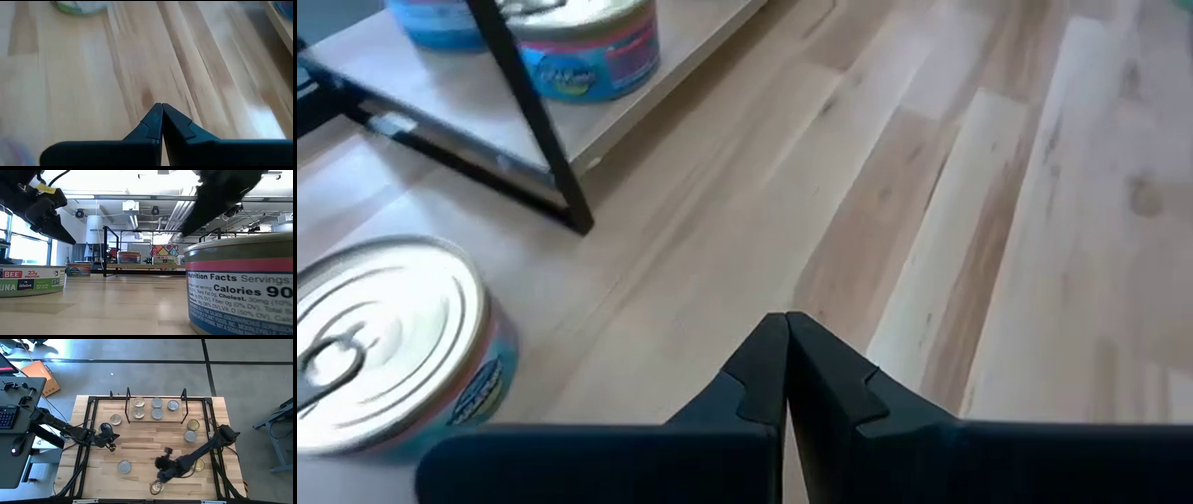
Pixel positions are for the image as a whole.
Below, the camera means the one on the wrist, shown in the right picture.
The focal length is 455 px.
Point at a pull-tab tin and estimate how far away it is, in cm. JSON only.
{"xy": [381, 349], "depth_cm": 15.8}
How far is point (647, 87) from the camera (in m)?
0.24
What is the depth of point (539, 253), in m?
0.23
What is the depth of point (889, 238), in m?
0.24
